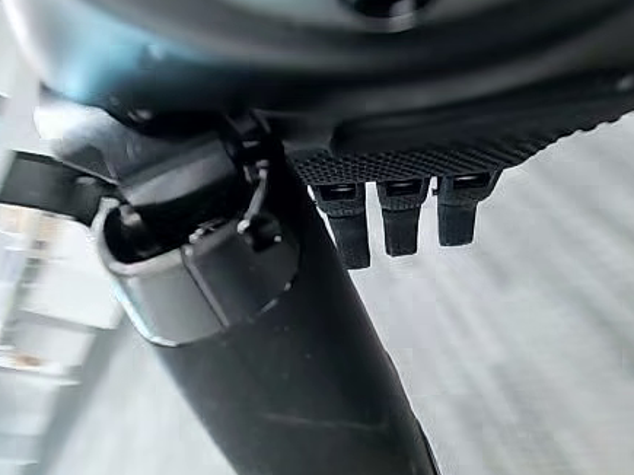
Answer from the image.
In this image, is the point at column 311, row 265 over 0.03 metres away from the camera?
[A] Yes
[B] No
A
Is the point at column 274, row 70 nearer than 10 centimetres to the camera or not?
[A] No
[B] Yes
B
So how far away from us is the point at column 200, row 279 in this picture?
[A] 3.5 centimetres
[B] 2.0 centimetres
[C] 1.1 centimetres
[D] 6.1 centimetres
D
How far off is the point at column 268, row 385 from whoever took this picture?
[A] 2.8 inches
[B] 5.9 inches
A
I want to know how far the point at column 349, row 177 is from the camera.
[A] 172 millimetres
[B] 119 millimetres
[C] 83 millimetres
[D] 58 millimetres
C
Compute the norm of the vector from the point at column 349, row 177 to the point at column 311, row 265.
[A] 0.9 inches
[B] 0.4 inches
A
